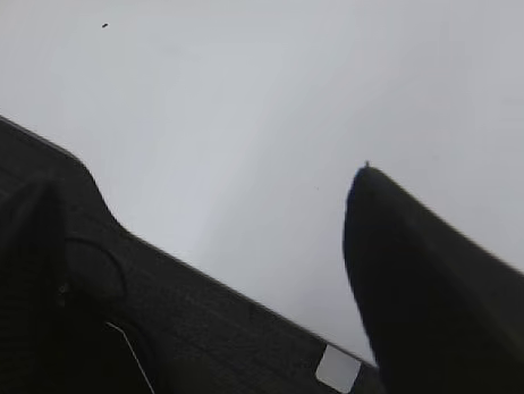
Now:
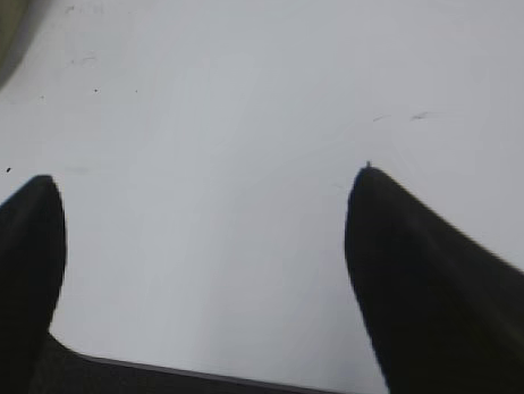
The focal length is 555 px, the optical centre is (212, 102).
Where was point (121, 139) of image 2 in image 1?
[226, 30]
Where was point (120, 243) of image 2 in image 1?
[195, 138]
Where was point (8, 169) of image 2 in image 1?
[105, 25]
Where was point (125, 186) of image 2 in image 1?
[215, 82]
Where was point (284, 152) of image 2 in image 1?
[392, 102]
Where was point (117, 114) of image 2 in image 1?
[228, 2]
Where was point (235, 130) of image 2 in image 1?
[348, 60]
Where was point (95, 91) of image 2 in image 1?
out of view
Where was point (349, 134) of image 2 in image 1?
[473, 107]
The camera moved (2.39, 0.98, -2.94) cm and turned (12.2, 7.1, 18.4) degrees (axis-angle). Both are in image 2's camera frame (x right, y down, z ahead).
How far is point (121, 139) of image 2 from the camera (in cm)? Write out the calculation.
Match in image 1: (226, 30)
Lens distortion: small
Without the rotation = (226, 30) rotated by (-12.2, -7.1, -18.4) degrees = (153, 157)
Parallax in x = 153 − 121 = 32 px
Pixels from centre = 153 − 212 = -59 px
Depth = (focal length × move right − pixels from centre × move ahead) / parallax = (555 × 2.39 − (-59) × (-2.94)) / 32 = (1326.45 − 173.46) / 32 = 1152.99 / 32 = 36.0 cm
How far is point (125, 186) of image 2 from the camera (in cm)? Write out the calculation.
Match in image 1: (215, 82)
Lens distortion: small
Without the rotation = (215, 82) rotated by (-12.2, -7.1, -18.4) degrees = (159, 211)
Parallax in x = 159 − 125 = 34 px
Pixels from centre = 159 − 212 = -53 px
Depth = (focal length × move right − pixels from centre × move ahead) / parallax = (555 × 2.39 − (-53) × (-2.94)) / 34 = (1326.45 − 155.82) / 34 = 1170.63 / 34 = 34.4 cm
